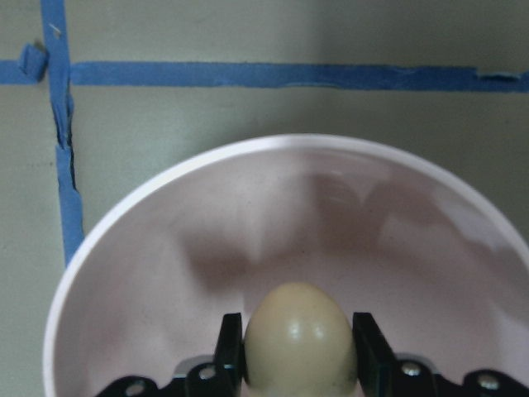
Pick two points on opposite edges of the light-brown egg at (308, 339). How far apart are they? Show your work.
Actual size: about 4.0 cm
Edge pixels: (244, 339), (353, 339)
Apparent size = 353 - 244 = 109 px
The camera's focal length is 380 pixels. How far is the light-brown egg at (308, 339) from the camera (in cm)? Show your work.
Depth = focal length * actual size / apparent size = 380 * 4.0 / 109 = 13.9 cm
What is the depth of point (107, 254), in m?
0.165
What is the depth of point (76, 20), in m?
0.158
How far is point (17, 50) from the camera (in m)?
0.160
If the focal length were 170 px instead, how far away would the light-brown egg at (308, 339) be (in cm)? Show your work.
Depth = focal length * actual size / apparent size = 170 * 4.0 / 109 = 6.2 cm
